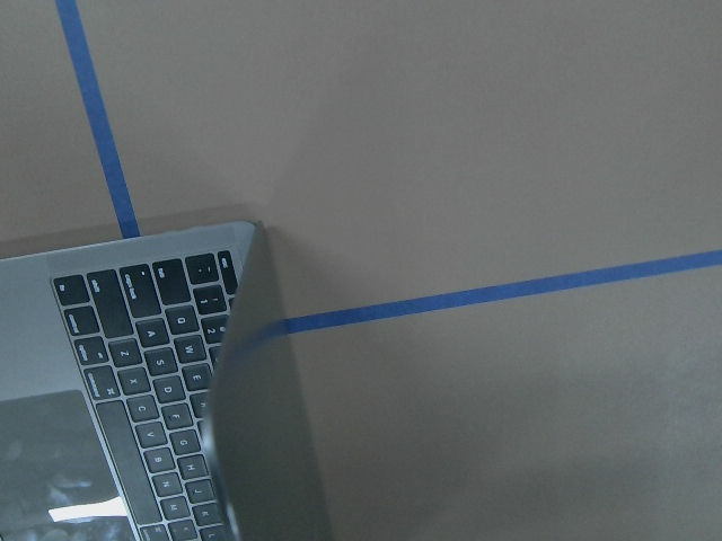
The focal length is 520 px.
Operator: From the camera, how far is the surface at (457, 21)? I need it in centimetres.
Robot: I'd estimate 27.8 cm.
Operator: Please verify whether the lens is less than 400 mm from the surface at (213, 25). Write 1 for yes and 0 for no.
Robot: 1
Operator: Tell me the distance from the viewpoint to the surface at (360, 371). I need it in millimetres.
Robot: Approximately 335 mm.
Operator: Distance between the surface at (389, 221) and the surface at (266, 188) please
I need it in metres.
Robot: My estimate is 0.073 m.
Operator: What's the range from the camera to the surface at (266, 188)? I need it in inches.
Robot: Its depth is about 11.6 in.
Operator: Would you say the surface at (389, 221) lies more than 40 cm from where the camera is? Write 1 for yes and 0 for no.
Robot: 0
